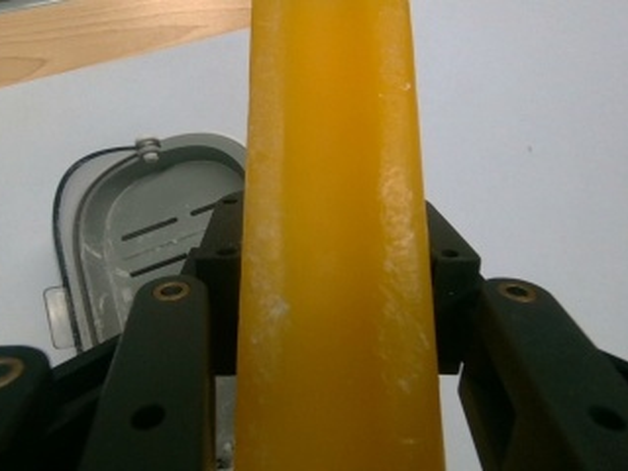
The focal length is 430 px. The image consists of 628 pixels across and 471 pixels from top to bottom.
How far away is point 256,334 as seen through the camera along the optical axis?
72mm

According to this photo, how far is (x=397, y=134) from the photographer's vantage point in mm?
80

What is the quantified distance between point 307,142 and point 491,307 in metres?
0.04

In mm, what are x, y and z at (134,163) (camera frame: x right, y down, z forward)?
(-74, -29, 170)

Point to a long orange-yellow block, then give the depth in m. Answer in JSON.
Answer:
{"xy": [338, 197], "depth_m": 0.077}

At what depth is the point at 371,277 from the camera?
0.242 feet

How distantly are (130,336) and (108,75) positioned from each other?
0.671ft

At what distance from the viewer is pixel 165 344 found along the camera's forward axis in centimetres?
6.3

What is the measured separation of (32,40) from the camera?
23.7 cm

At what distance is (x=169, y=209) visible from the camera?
17.8cm

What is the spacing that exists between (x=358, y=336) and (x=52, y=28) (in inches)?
10.74

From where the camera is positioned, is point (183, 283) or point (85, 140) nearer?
point (183, 283)

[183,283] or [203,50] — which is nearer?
[183,283]

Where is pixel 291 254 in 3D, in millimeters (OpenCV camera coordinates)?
(-4, 3, 74)

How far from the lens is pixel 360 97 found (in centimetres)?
8.1

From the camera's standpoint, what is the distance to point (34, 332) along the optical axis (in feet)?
0.59

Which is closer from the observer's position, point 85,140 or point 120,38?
point 85,140

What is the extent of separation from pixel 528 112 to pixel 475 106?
0.123ft
